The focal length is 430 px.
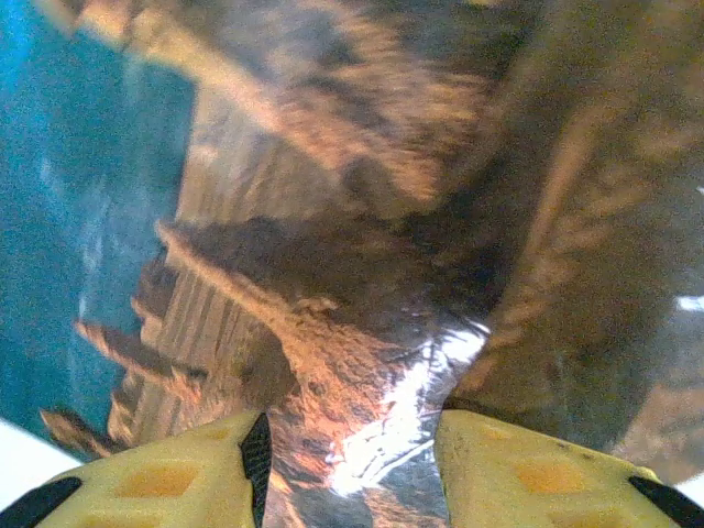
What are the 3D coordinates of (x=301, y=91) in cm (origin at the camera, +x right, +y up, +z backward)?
(-0.9, 3.1, -7.7)

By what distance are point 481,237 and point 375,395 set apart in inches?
1.65

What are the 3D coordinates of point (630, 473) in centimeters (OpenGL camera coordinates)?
(4.2, -3.1, -6.4)

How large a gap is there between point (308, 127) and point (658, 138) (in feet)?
0.189

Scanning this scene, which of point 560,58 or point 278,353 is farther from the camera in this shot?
point 278,353

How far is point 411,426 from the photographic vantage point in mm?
97

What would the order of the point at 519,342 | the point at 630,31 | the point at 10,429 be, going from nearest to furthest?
the point at 630,31, the point at 519,342, the point at 10,429

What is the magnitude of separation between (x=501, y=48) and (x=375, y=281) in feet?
0.150

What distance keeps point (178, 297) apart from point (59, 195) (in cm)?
3.5

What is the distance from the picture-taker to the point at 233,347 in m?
0.100

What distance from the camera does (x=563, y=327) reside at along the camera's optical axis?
8.2 centimetres

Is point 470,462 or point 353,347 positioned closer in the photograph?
point 470,462

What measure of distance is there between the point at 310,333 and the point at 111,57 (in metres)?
0.067

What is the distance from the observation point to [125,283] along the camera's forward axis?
0.100 m

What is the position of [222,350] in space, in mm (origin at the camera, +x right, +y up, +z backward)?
(-30, -19, -101)

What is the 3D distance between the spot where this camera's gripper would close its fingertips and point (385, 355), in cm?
1.8

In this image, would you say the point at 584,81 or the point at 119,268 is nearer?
the point at 584,81

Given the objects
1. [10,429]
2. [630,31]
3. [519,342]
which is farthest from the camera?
[10,429]

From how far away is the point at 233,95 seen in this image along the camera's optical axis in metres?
0.079

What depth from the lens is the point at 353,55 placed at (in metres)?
0.073

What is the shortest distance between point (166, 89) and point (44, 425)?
4.23 inches

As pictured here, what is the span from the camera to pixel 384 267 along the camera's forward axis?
0.278 feet

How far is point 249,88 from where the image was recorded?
7.8 centimetres

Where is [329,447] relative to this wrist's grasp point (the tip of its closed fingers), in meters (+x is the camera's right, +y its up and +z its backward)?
(-0.006, -0.008, -0.011)

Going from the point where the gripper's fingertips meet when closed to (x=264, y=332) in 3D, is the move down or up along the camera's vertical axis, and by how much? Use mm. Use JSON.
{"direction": "up", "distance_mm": 21}

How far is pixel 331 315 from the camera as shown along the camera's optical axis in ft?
0.299

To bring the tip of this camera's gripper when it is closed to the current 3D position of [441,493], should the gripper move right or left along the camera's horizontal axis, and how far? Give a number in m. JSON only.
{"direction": "right", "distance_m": 0.021}
